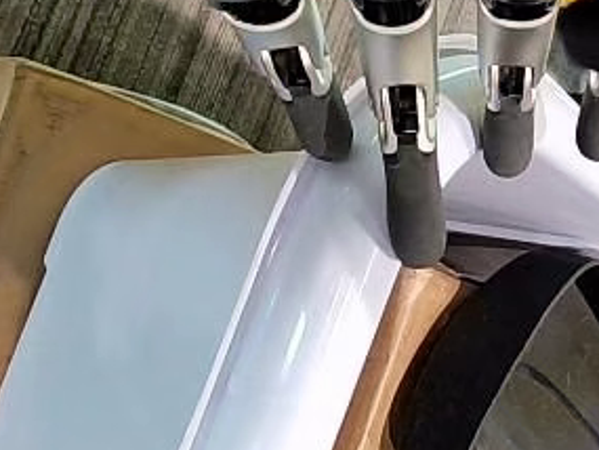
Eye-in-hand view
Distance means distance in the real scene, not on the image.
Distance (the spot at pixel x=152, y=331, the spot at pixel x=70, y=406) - 7.6 centimeters
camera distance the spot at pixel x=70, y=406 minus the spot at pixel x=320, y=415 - 19.7 centimeters
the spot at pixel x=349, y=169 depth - 15.8 centimeters
